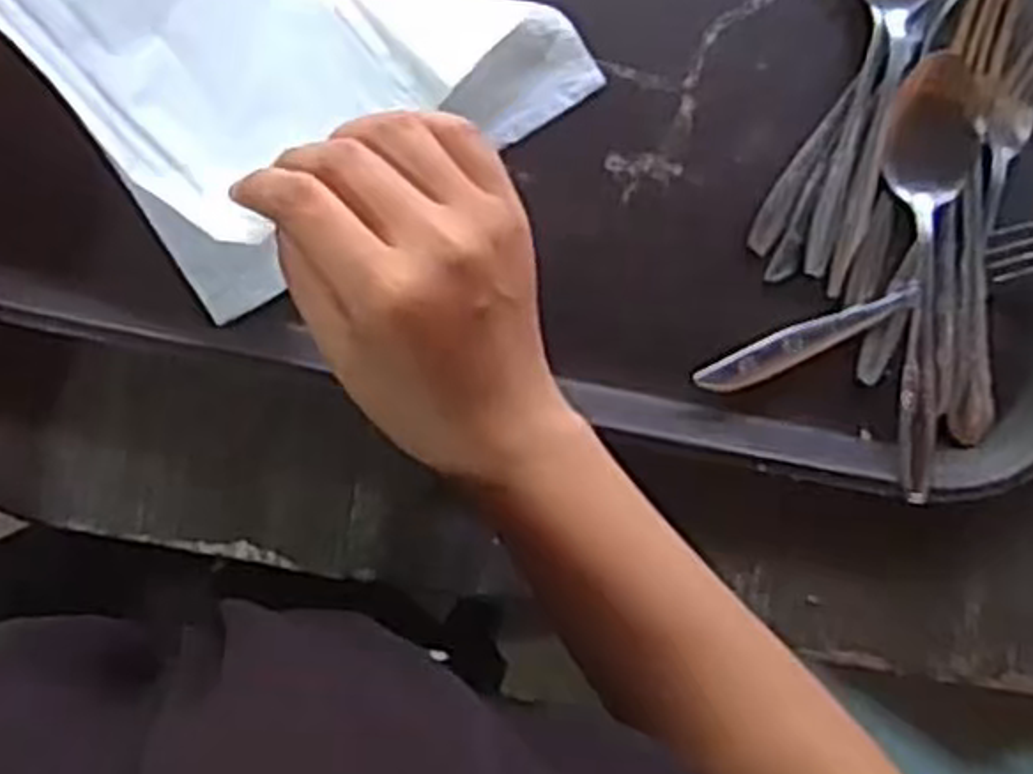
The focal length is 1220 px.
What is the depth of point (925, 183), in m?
0.465
